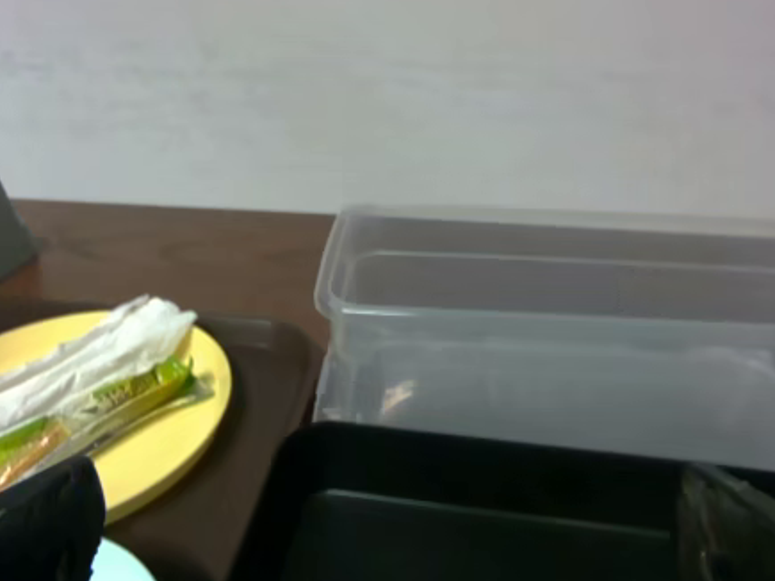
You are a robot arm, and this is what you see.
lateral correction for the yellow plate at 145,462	Left.
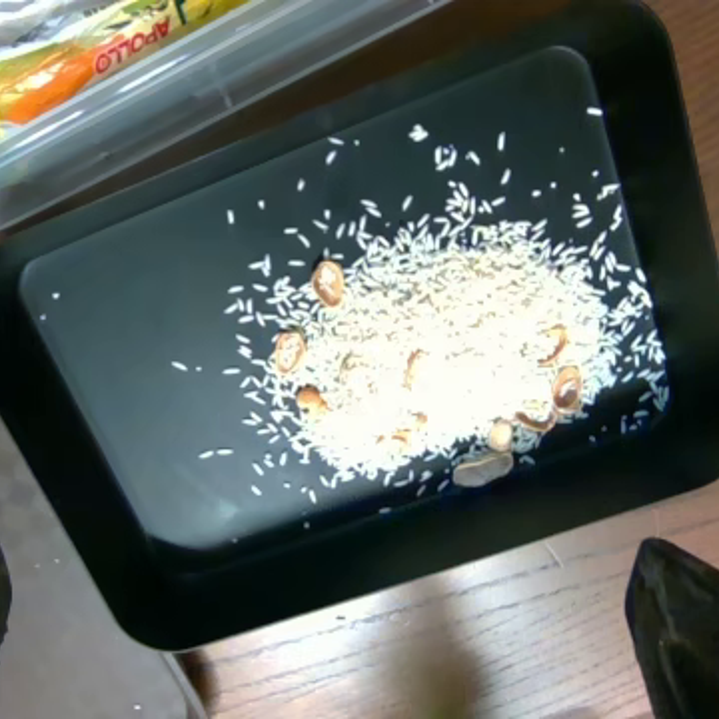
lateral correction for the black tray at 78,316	Left.
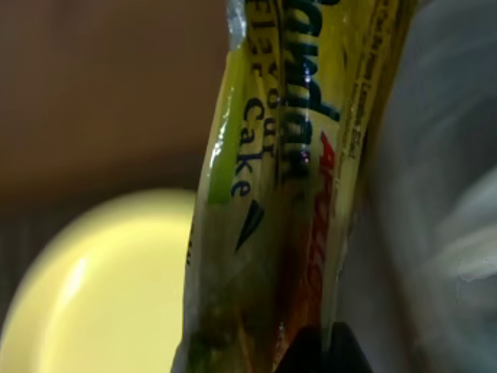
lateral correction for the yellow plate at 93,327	Left.
